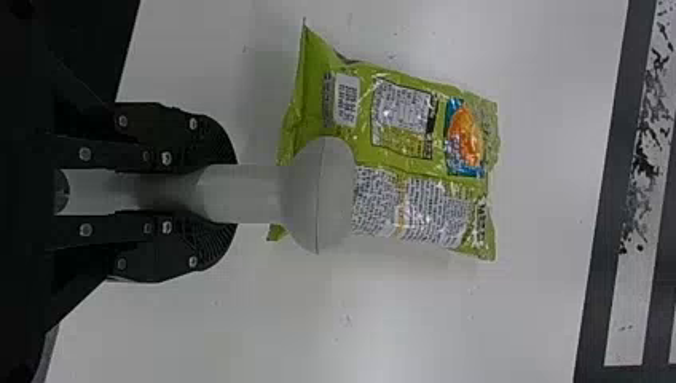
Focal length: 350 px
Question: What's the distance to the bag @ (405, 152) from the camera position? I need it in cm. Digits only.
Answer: 28.2

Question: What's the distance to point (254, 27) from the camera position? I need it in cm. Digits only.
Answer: 28.1

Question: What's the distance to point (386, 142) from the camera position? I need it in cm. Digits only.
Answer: 27.2

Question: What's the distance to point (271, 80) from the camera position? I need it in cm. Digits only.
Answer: 28.7

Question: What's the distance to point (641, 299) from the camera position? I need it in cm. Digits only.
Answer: 202.8

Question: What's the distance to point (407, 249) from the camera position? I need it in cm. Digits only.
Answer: 35.2

